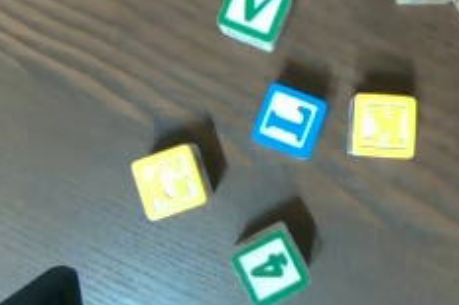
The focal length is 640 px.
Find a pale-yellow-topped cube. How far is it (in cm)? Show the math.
Location: (172, 180)
Edge pixels: (140, 192), (203, 171)
Size in the image = √((203 − 140)² + (192 − 171)²) = 66 px
Actual size ≈ 3.3 cm
Distance from the camera = focal length × actual size ÷ size in the image = 640 × 3.3 ÷ 66 = 32.0 cm
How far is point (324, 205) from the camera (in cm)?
33.9
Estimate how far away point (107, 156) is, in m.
0.341
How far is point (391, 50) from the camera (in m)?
0.347
